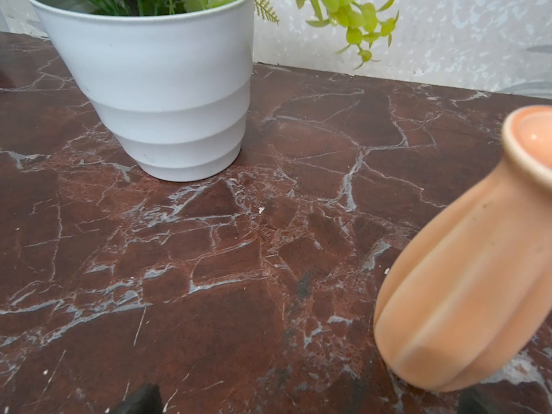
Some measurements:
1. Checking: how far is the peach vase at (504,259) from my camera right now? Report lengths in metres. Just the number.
0.084
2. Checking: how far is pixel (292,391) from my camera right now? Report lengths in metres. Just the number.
0.151
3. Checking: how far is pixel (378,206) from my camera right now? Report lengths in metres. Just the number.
0.237
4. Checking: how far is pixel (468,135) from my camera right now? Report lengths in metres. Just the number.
0.304
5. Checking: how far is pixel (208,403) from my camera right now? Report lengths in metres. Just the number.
0.149
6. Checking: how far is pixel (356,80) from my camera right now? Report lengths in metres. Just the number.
0.378
